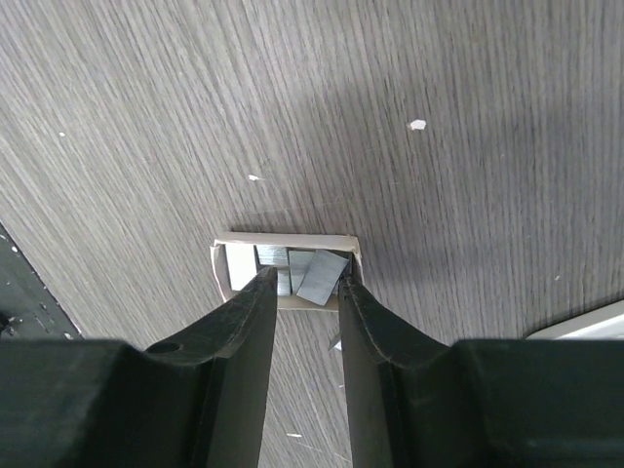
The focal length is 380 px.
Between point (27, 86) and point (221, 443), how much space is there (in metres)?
0.149

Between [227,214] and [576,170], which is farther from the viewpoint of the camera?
[227,214]

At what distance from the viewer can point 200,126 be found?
0.138 meters

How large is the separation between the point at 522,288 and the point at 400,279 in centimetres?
4.8

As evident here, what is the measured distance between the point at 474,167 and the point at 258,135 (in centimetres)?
7.6

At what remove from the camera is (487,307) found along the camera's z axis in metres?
0.157

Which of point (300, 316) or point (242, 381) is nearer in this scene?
point (242, 381)

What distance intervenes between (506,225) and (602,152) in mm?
37

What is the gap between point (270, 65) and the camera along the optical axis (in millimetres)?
124

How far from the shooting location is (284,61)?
123 mm

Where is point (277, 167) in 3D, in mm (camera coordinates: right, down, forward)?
(-13, -25, 141)

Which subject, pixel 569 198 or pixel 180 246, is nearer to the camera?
pixel 569 198

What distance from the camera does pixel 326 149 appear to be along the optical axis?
0.444ft

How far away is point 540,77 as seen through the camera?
0.114 m

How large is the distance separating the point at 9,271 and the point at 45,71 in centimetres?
11.1

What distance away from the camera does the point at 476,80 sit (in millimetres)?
117

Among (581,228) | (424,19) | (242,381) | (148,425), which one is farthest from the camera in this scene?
(581,228)

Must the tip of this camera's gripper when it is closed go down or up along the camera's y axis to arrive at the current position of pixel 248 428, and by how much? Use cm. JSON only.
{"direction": "down", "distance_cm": 2.5}

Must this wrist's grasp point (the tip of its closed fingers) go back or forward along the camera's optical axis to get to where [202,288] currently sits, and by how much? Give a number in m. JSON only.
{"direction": "forward", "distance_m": 0.027}

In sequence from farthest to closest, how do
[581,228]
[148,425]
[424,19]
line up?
[581,228]
[424,19]
[148,425]

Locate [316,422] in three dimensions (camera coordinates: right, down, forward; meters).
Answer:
(0.002, 0.106, 0.213)

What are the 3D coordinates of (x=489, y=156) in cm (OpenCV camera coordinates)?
(5.9, -2.6, 12.8)

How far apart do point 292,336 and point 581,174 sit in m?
0.134

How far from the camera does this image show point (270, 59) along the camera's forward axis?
12.3 cm

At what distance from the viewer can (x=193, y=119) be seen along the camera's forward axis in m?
0.137

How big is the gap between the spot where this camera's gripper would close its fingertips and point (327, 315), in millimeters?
32

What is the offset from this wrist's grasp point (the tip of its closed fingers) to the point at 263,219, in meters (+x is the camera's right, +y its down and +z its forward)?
(-0.017, -0.023, 0.004)
